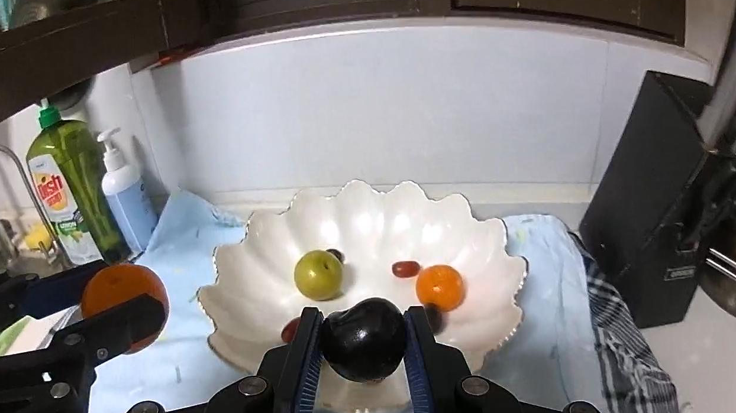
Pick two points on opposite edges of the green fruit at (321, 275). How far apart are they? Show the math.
Physical size: about 4.6 cm
Endpoints: (294, 275), (342, 275)
Size in pixels = 342 - 294 = 48 px
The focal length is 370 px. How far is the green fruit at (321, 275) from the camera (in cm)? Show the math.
Distance = focal length * physical size / size in pixels = 370 * 4.6 / 48 = 35.5 cm
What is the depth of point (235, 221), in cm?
46.7
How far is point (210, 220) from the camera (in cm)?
47.2
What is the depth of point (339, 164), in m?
0.433
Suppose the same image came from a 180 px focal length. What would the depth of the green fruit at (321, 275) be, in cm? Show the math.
Distance = focal length * physical size / size in pixels = 180 * 4.6 / 48 = 17.2 cm
